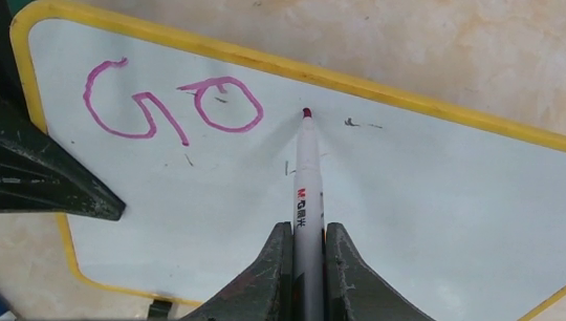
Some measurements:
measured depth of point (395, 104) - 18 cm
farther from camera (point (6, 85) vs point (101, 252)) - point (101, 252)
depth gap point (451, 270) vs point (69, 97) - 6 cm
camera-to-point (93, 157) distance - 22 cm
